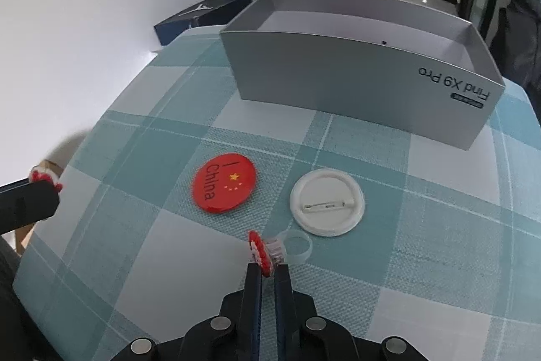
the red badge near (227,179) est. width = 4.2 centimetres.
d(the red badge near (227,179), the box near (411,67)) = 12.9 centimetres.
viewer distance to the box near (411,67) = 11.4 centimetres.
